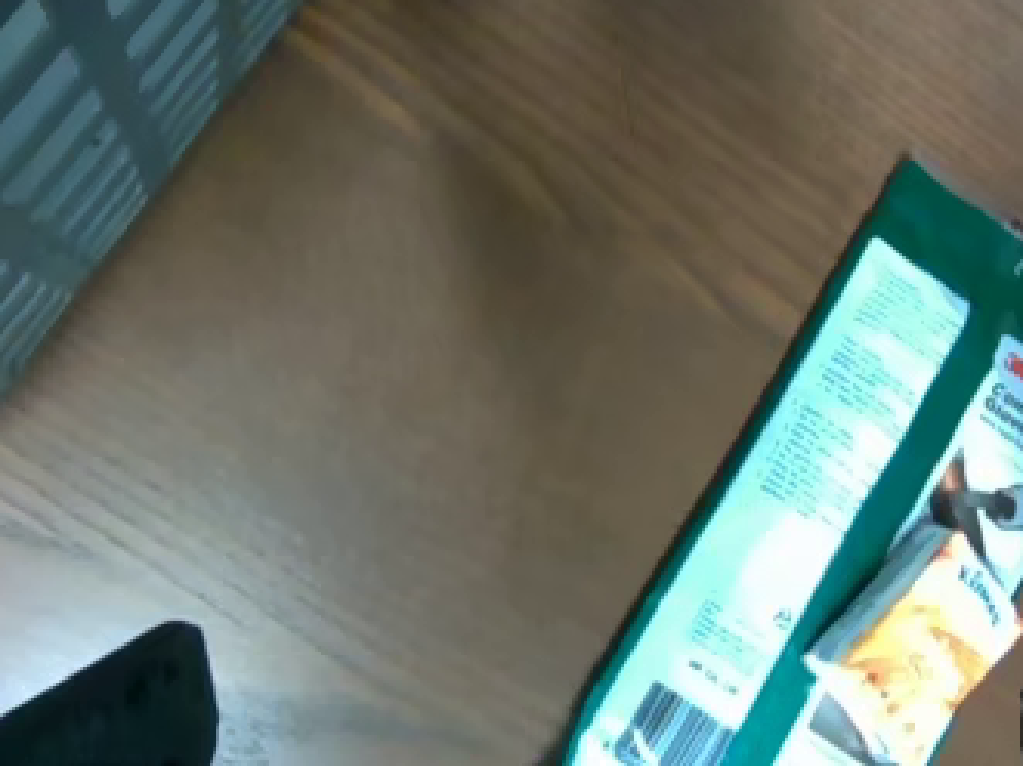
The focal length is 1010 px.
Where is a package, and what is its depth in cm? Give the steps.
Pixel: (922, 427)
Edges: (709, 489), (995, 655)
Apparent span = √((995 - 709)² + (655 - 489)²) = 331 px
Real span ≈ 12.2 cm
Depth = focal length × real span / apparent span = 1010 × 12.2 / 331 = 37.2 cm
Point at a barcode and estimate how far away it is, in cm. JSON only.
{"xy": [675, 739], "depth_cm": 36.0}
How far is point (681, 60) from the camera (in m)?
0.41
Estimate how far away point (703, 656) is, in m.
0.37
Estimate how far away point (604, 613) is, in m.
0.37
